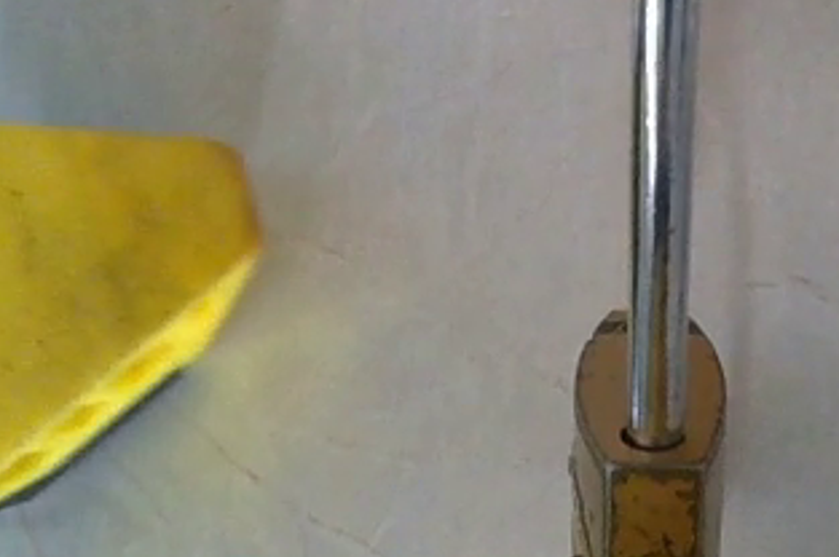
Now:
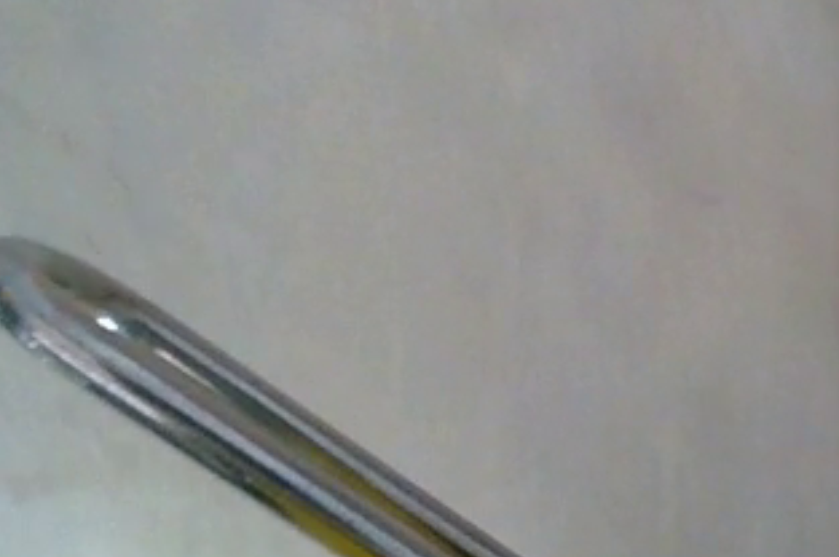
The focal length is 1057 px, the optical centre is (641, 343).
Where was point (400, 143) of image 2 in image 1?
[530, 498]
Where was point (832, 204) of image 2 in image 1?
out of view
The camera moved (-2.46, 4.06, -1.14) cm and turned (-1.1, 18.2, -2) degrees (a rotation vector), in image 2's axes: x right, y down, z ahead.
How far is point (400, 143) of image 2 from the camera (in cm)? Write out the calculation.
Match in image 1: (530, 498)
Lens distortion: small
Without the rotation = (530, 498) rotated by (1.1, -18.2, 2) degrees = (161, 480)
Shift in y = 480 - 143 = 337 px
Pixels from centre = 480 - 343 = 137 px
Depth = (focal length · move down - pixels from centre · move ahead) / shift = (1057 · 4.06 - 137 · (-1.14)) / 337 = (4291.42 - (-156.18)) / 337 = 4447.6 / 337 = 13.2 cm
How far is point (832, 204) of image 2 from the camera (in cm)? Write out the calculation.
Match in image 1: out of view, so can't triangulate
Estimated depth ≈ 12.4 cm
